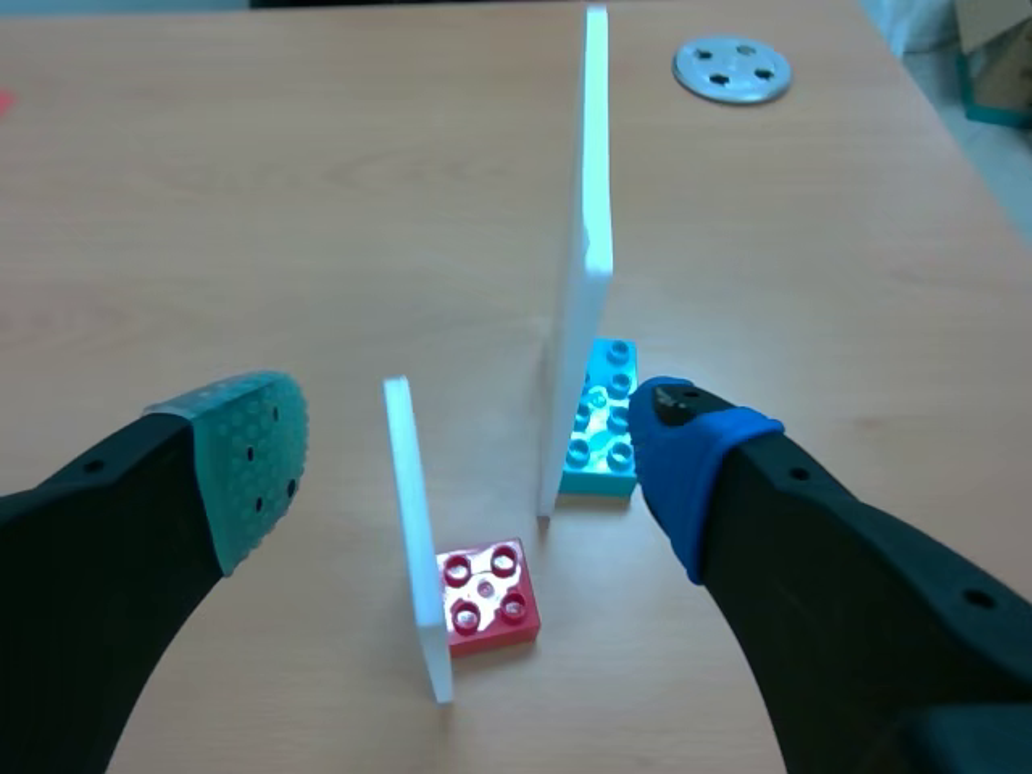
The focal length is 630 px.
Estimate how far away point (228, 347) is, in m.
0.30
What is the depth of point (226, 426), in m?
0.10
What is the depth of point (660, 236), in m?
0.35
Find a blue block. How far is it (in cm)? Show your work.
Location: (600, 458)
Opposite edges: (597, 494), (609, 339)
Apparent span = √((609 − 597)² + (494 − 339)²) = 155 px
Real span ≈ 6.6 cm
Depth = focal length × real span / apparent span = 630 × 6.6 / 155 = 26.8 cm
